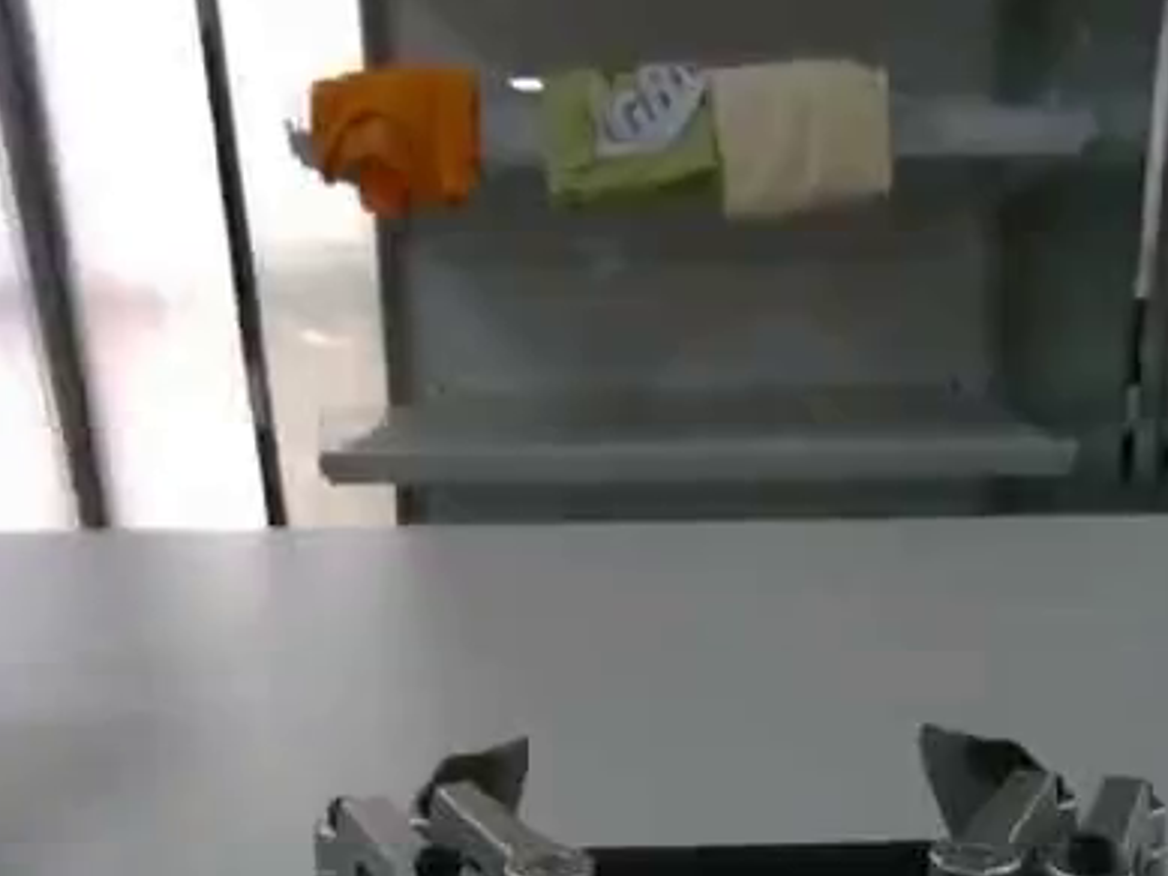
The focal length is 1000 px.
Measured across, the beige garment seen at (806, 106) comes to 7.2 inches.
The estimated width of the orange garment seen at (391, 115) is 7.3 inches.
